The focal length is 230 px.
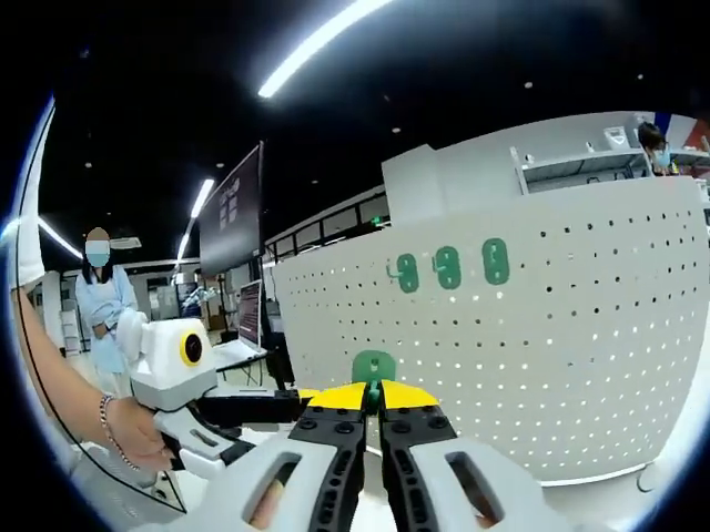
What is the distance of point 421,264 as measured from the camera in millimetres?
260

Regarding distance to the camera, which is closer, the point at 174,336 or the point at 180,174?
the point at 174,336

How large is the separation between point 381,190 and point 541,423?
12.413 feet

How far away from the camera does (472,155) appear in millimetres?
2415

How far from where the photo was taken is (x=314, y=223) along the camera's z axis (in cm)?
479.4

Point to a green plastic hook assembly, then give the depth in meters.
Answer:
[374,368], 0.130 meters

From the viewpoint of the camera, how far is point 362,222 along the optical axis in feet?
13.24

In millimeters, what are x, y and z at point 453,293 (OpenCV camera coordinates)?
(90, 22, 237)

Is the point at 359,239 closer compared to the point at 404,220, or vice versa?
the point at 359,239

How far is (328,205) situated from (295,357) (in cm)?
416.2

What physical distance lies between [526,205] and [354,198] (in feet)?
13.38

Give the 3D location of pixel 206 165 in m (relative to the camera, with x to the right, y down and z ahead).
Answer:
(-2.101, -1.395, 2.290)

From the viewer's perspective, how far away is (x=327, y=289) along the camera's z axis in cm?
36.6

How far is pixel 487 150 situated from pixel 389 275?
9.357 ft

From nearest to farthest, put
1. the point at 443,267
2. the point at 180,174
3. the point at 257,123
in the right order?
1. the point at 443,267
2. the point at 257,123
3. the point at 180,174

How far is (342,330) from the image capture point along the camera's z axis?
353 mm

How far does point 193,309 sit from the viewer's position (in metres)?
3.75

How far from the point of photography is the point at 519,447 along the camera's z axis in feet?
0.59
